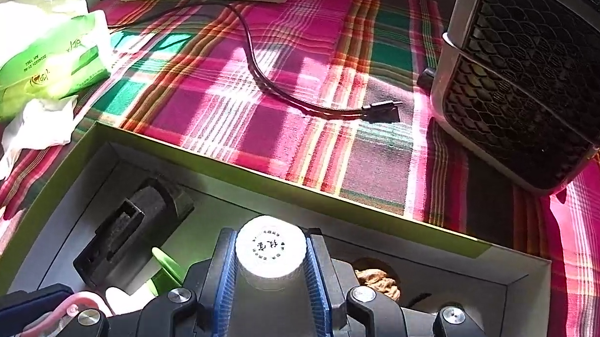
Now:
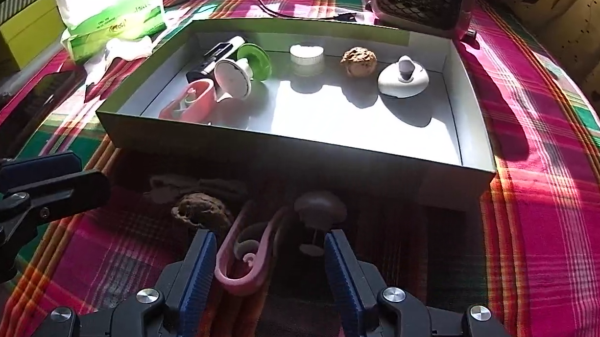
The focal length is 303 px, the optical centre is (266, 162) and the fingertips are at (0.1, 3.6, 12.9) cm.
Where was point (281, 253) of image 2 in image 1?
out of view
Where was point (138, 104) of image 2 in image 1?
[33, 273]
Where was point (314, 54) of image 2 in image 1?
[283, 271]
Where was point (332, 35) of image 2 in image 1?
[330, 215]
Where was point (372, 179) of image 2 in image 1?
out of view
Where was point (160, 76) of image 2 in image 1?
[56, 226]
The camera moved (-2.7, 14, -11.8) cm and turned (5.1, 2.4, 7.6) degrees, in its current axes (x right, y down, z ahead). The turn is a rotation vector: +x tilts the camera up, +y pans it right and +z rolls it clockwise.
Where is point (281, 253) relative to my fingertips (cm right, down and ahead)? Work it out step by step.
In image 1: out of view, so can't triangulate
Estimated depth ≈ 14.4 cm
Right of the camera ≈ 0.8 cm
Down from the camera ≈ 4.5 cm
From the fingertips = (right, down, depth) - fingertips = (0.8, 4.5, 14.4) - (0.1, 3.6, 12.9) = (0.7, 0.9, 1.5) cm
Between the fingers? maybe
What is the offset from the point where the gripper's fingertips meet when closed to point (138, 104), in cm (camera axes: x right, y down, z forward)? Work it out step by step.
In image 1: (33, 273)
Lens distortion: too large to triangulate
Estimated depth ≈ 21.7 cm
Right of the camera ≈ -9.9 cm
Down from the camera ≈ -4.5 cm
From the fingertips = (right, down, depth) - fingertips = (-9.9, -4.5, 21.7) - (0.1, 3.6, 12.9) = (-10.0, -8.1, 8.8) cm
Between the fingers? no
